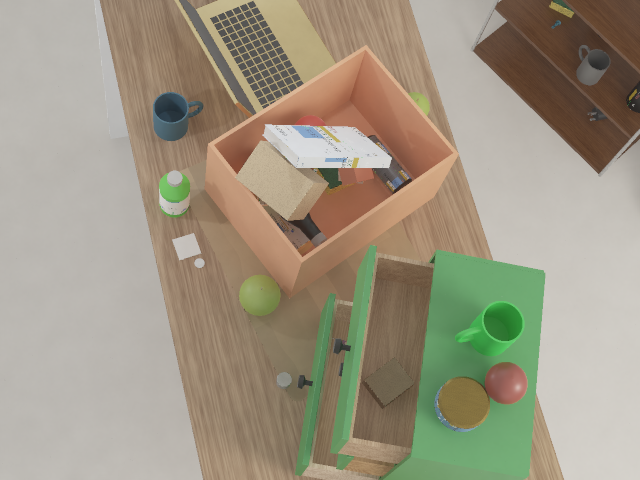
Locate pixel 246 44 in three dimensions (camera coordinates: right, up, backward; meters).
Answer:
(-0.165, 0.439, -2.417)

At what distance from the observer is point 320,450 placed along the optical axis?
2.11m

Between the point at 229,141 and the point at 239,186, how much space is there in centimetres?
10.9

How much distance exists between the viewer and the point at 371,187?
7.678 ft

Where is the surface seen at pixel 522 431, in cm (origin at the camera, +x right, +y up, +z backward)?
(32.8, -31.1, -174.4)

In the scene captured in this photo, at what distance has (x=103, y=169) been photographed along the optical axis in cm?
308.9

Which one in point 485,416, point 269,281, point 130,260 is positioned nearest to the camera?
point 485,416

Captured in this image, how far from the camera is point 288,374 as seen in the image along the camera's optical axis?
2.15 m

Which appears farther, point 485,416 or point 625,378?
point 625,378

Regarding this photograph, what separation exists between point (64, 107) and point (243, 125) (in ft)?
3.94

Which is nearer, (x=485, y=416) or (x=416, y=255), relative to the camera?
(x=485, y=416)

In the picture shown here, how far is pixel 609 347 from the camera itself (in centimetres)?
309.6

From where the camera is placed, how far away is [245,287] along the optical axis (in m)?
2.16

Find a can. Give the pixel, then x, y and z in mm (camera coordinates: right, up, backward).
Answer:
[462, 404], at (227, -262, -1711)

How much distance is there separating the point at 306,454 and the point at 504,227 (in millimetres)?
1406

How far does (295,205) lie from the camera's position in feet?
6.66

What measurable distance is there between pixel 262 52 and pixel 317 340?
680mm

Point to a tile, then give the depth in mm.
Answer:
[186, 246], 2239 mm

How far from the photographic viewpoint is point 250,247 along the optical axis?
7.395 feet
